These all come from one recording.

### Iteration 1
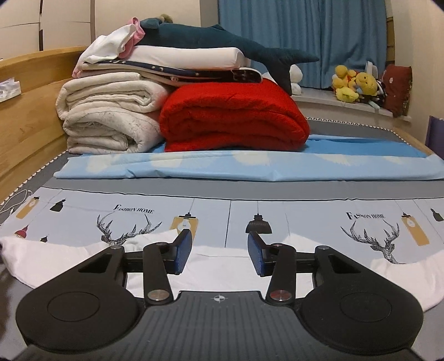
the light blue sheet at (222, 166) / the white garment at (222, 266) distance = 14.3 inches
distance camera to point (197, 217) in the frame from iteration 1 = 19.2 inches
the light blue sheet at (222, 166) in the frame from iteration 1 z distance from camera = 26.1 inches

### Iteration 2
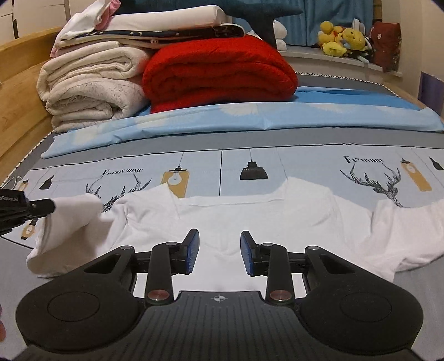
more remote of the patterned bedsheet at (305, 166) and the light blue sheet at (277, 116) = the light blue sheet
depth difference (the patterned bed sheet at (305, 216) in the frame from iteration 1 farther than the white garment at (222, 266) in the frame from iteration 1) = 4.0 inches

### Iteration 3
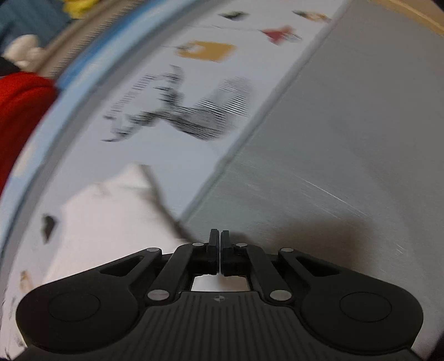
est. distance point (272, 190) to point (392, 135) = 6.7 inches
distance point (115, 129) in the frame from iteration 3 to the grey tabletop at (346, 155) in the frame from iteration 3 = 13.6 inches
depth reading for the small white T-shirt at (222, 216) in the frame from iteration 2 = 13.9 inches
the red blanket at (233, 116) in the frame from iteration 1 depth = 27.8 inches
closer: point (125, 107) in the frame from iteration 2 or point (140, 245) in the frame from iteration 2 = point (140, 245) in the frame from iteration 2
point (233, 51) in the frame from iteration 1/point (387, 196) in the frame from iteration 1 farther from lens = point (233, 51) in the frame from iteration 1
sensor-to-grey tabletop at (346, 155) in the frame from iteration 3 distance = 7.5 inches
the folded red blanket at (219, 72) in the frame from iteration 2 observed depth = 24.9 inches
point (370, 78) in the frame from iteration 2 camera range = 38.7 inches
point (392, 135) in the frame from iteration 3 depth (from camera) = 7.1 inches
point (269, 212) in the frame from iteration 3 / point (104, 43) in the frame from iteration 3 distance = 33.1 inches
